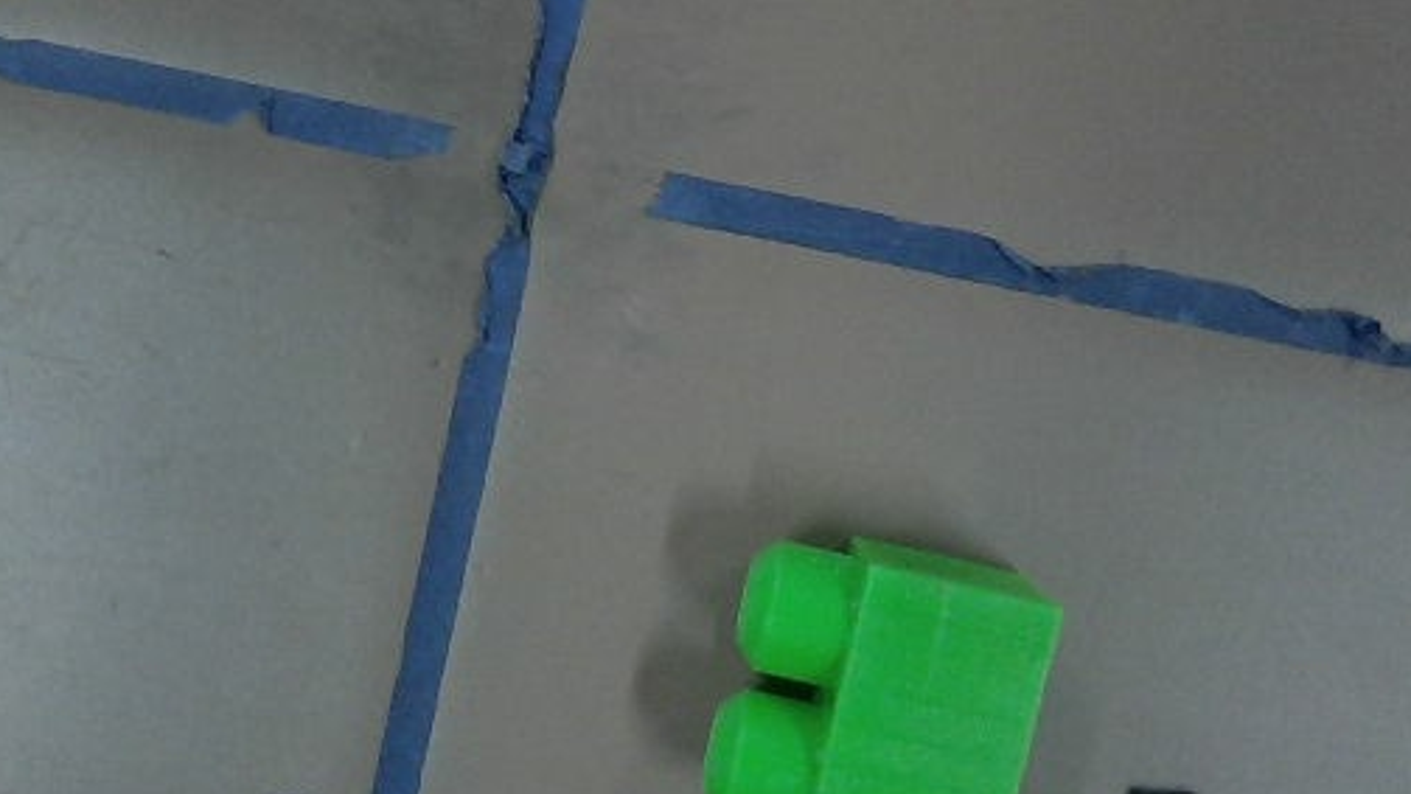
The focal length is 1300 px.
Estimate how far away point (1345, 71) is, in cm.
26.8
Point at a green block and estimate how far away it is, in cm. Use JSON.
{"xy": [890, 770], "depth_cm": 24.6}
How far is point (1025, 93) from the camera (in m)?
0.272
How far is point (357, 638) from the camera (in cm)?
28.5
